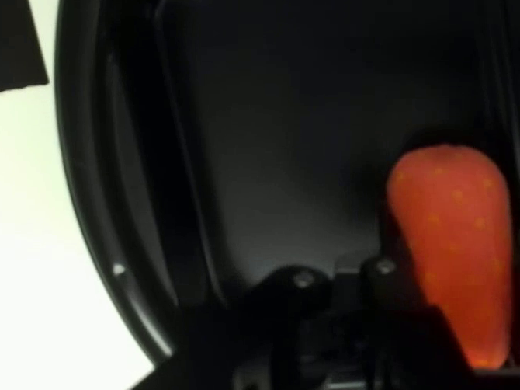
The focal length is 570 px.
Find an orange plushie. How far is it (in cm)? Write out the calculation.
Location: (447, 187)
Opposite edges: (429, 148), (509, 354)
Span in the image = √((509 − 429)² + (354 − 148)²) = 221 px
Actual span ≈ 5.6 cm
Distance from the camera = focal length × actual span / span in the image = 570 × 5.6 / 221 = 14.4 cm
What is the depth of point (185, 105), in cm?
18.4
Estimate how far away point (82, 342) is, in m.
0.218
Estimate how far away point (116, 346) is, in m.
0.215
